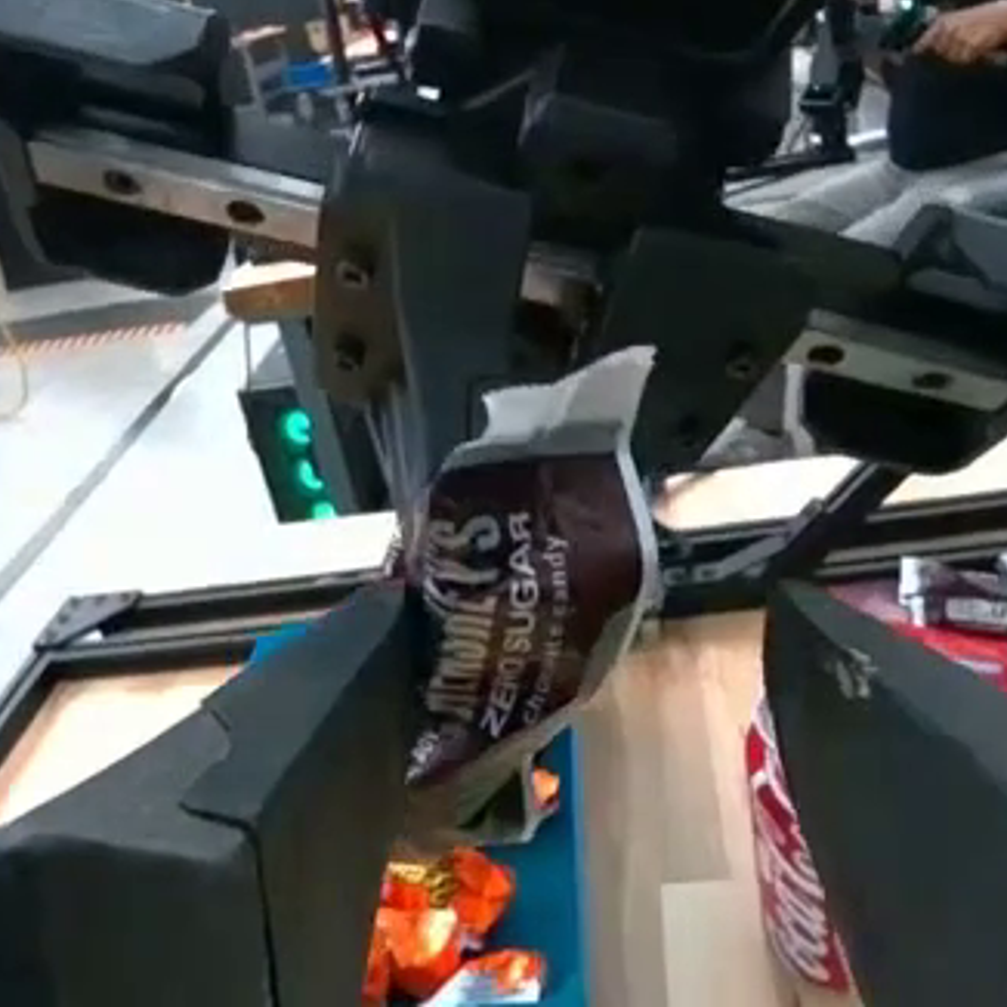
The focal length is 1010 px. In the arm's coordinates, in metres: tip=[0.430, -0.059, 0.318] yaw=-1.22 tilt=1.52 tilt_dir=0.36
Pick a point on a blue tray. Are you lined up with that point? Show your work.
Blue tray: at (542, 925)
Where the gripper would land, going straight down: (602, 634)
Gap right in the picture ≈ -0.054 m
Gap up in the picture ≈ 0.242 m, ignoring height (the point only appears below the landing spot because of the viewpoint)
Picture right, in the arm's axes = (cos(yaw), sin(yaw)) = (cos(-1.22), sin(-1.22)) = (0.344, -0.939)
Picture up, in the arm's axes = (-sin(yaw), cos(yaw)) = (0.939, 0.344)
Move = gap right · picture right + gap up · picture up = -0.054 · (0.344, -0.939) + 0.242 · (0.939, 0.344) = (0.209, 0.134) m
Goal = tip + move = (0.430, -0.059) + (0.209, 0.134) = (0.639, 0.075) m
Length of the move = √(0.209² + 0.134²) = 0.248 m
Lined up (within 0.02 m)? 0.248 ≥ 0.02, so no
